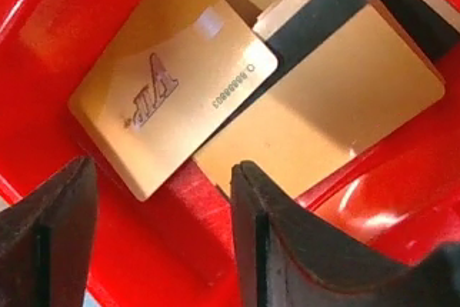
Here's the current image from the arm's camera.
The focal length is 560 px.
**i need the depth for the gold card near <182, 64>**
20.3 centimetres

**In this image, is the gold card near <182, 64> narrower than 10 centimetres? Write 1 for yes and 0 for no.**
1

